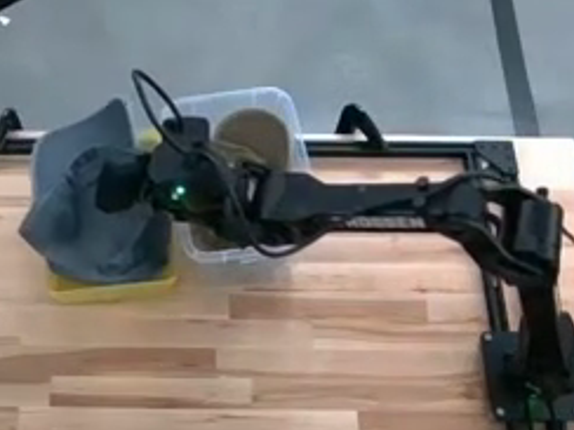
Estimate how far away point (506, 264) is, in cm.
70.6
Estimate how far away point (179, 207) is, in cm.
85.0
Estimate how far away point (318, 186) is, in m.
0.770
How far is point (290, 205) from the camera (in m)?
0.768
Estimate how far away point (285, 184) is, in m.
0.782
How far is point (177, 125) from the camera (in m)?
0.843
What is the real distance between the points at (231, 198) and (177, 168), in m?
0.068
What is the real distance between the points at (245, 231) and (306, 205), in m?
0.068
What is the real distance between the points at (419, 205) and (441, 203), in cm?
1.9
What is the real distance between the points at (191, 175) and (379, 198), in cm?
18.7
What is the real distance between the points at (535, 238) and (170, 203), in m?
0.382
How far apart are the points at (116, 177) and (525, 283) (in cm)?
43.5
